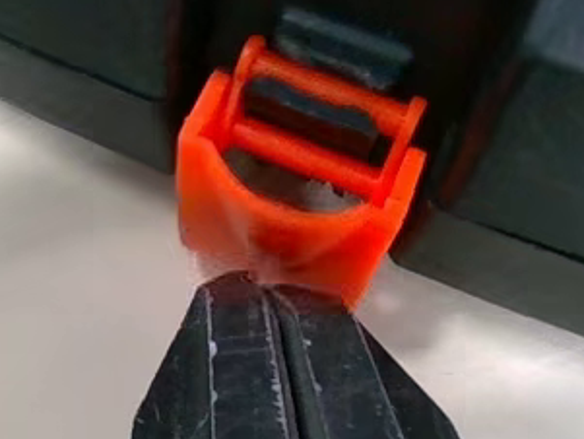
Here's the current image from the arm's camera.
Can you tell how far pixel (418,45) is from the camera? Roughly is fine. Around 0.08 meters.
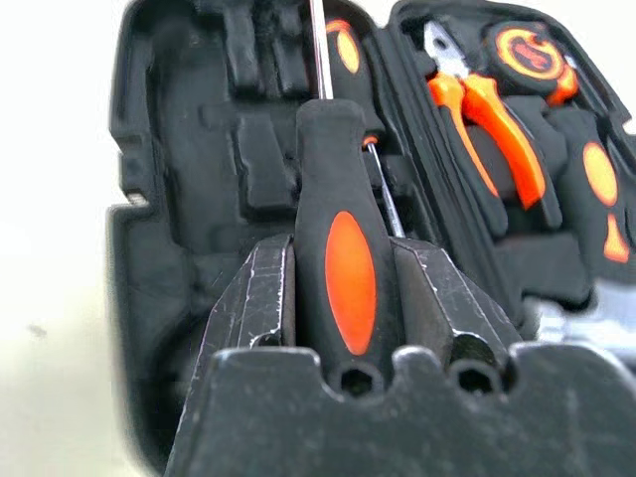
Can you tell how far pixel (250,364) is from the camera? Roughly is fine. Around 0.05 meters.
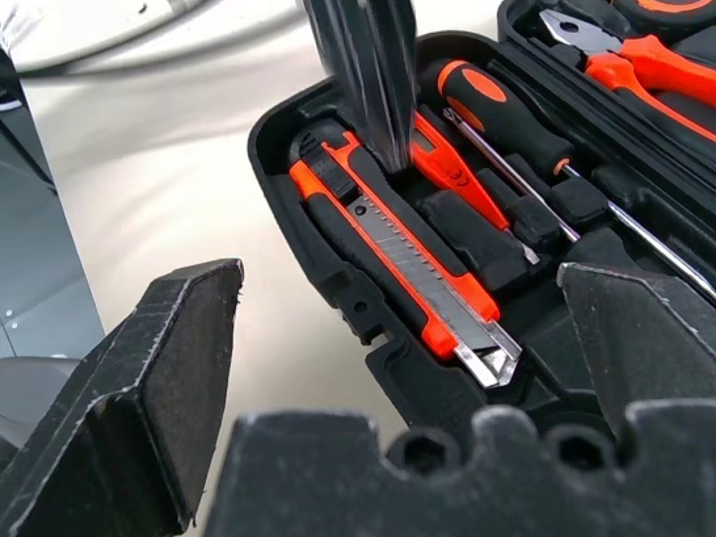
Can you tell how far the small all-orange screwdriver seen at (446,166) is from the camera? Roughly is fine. Around 0.23 meters.
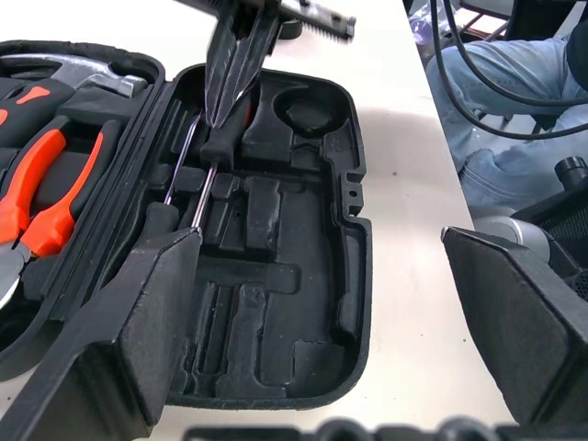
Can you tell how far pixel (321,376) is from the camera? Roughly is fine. Around 0.17 meters.
